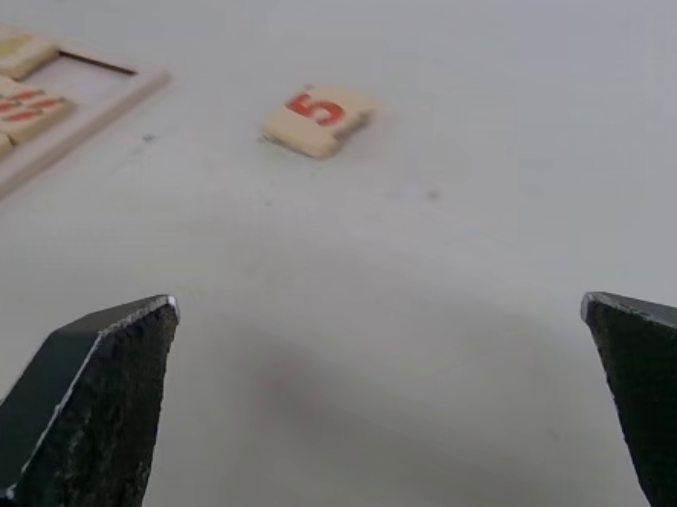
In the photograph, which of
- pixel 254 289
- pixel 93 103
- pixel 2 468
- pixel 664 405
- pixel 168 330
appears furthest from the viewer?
pixel 93 103

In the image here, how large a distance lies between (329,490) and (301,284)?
0.188ft

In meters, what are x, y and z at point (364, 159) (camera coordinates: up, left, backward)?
(0.030, -0.008, -0.198)

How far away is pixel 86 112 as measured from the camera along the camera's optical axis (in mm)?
212

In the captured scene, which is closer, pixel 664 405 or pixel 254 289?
pixel 664 405

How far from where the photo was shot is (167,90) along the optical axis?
0.228 m

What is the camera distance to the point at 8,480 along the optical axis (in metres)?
0.054

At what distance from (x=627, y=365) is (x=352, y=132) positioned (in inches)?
5.46

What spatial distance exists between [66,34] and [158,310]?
21.5 cm

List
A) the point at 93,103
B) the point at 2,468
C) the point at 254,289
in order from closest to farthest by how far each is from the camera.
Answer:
the point at 2,468 < the point at 254,289 < the point at 93,103

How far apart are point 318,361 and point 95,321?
0.064 m

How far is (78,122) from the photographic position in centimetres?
20.8

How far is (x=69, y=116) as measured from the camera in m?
0.212

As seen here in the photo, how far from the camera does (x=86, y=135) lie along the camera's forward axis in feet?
0.674

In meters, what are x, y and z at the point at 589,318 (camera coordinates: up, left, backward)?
(-0.011, -0.041, -0.099)

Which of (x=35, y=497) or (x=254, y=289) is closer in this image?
(x=35, y=497)

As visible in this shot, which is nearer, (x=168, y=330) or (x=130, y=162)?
(x=168, y=330)

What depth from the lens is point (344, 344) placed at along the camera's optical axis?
0.140 metres

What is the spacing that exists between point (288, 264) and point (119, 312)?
0.248 ft

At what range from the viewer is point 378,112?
0.716ft

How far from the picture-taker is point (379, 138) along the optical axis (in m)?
0.206

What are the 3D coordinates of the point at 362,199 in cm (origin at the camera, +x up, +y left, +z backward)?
(1.6, -0.7, -18.2)
